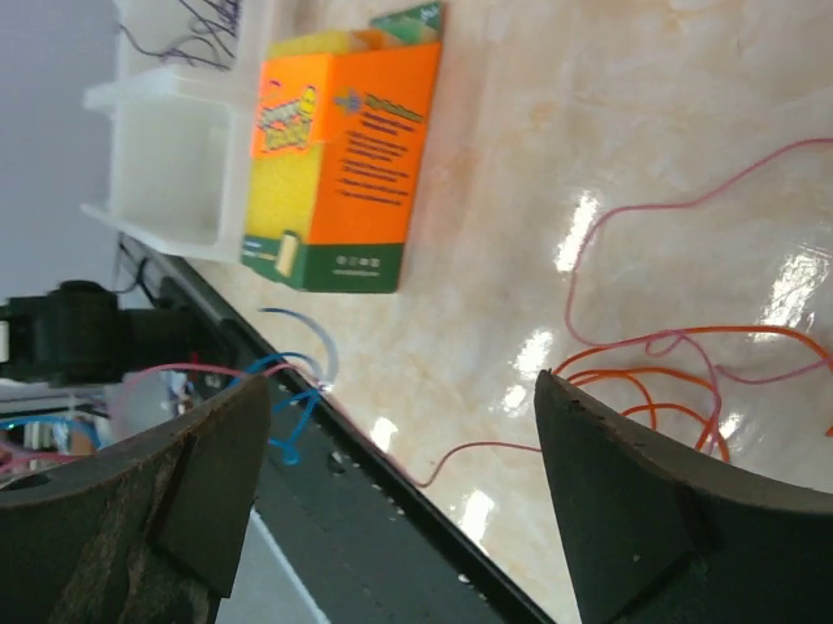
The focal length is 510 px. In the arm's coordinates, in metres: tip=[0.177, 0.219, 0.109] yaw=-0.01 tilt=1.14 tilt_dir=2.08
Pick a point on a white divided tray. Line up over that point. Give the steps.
White divided tray: pixel (175, 202)
Going straight down, the gripper lands at: (576, 370)
Error right in the image ≈ -0.390 m
Error up in the image ≈ 0.138 m
Image right, in the arm's axes = (cos(yaw), sin(yaw)) = (cos(-0.01), sin(-0.01)) = (1.000, -0.010)
Image up, in the arm's axes = (-sin(yaw), cos(yaw)) = (0.010, 1.000)
Move = error right * image right + error up * image up = -0.390 * (1.000, -0.010) + 0.138 * (0.010, 1.000) = (-0.389, 0.142) m
Target = tip + move = (0.177, 0.219) + (-0.389, 0.142) = (-0.212, 0.361) m
Length of the move = sqrt((-0.389)^2 + 0.142^2) = 0.414 m
Already lined up (within 0.02 m)? 0.414 >= 0.02, so no
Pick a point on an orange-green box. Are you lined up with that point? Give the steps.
Orange-green box: pixel (342, 117)
Going straight down, the gripper lands at: (576, 370)
Error right in the image ≈ -0.088 m
Error up in the image ≈ 0.119 m
Image right, in the arm's axes = (cos(yaw), sin(yaw)) = (cos(-0.01), sin(-0.01)) = (1.000, -0.010)
Image up, in the arm's axes = (-sin(yaw), cos(yaw)) = (0.010, 1.000)
Move = error right * image right + error up * image up = -0.088 * (1.000, -0.010) + 0.119 * (0.010, 1.000) = (-0.087, 0.120) m
Target = tip + move = (0.177, 0.219) + (-0.087, 0.120) = (0.090, 0.339) m
Length of the move = sqrt((-0.087)^2 + 0.120^2) = 0.148 m
Lined up (within 0.02 m)? 0.148 >= 0.02, so no
